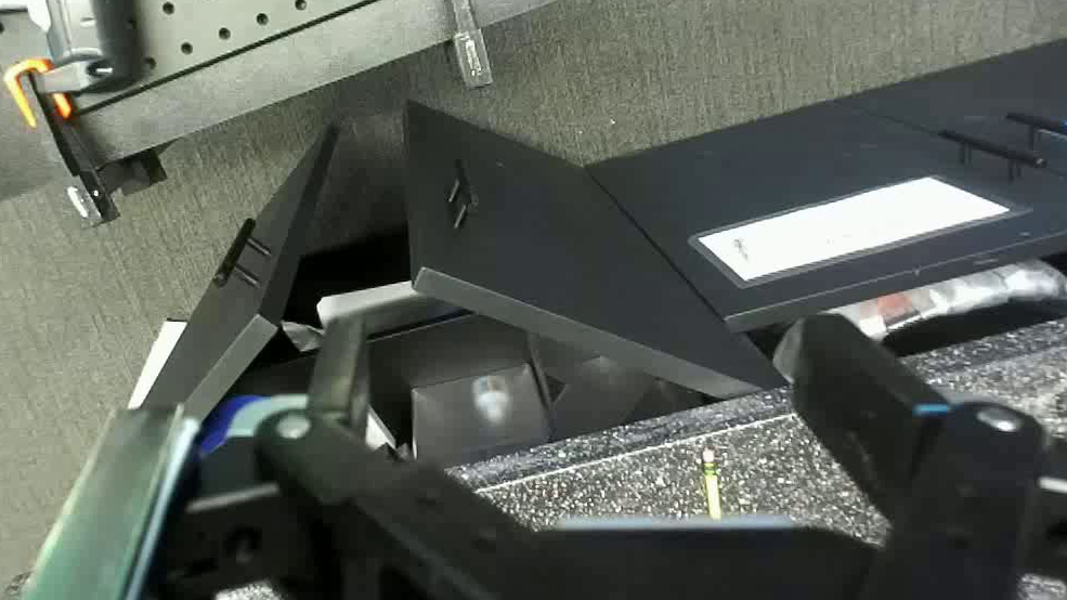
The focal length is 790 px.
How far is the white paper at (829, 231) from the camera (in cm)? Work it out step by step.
Physical size ≈ 26.9 cm
Edge pixels: (719, 261), (972, 193)
Apparent size = √((972 − 719)² + (261 − 193)²) = 262 px
Distance = focal length × physical size / apparent size = 790 × 26.9 / 262 = 81.1 cm
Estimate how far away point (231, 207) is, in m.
1.42
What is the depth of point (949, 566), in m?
0.08
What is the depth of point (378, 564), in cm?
9.4
